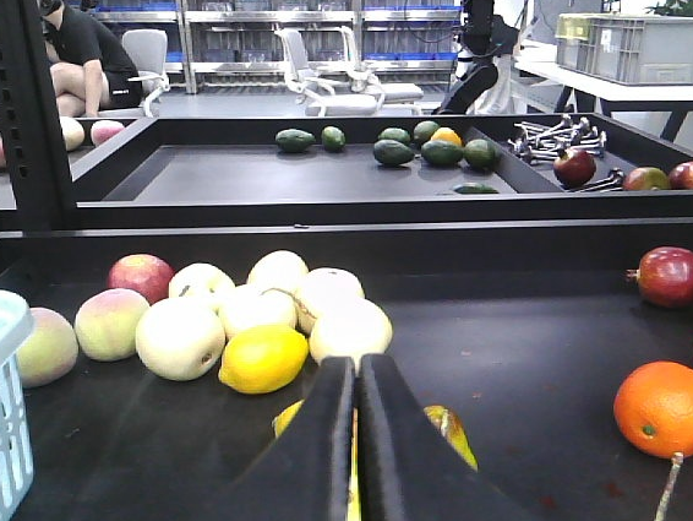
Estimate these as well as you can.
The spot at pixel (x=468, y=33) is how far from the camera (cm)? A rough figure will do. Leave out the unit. 237
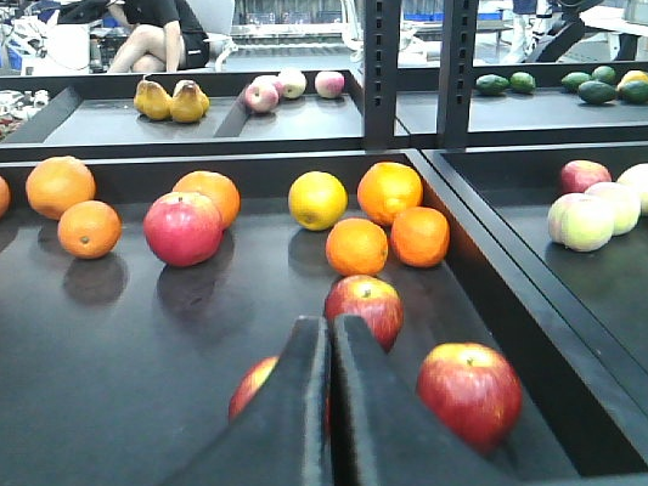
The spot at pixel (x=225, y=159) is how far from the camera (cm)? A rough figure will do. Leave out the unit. 96
